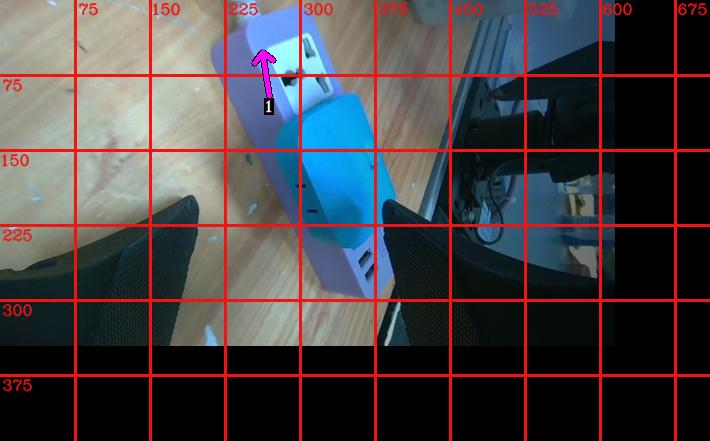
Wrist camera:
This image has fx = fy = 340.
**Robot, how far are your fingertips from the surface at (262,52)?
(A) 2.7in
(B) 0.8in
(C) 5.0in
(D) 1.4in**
A

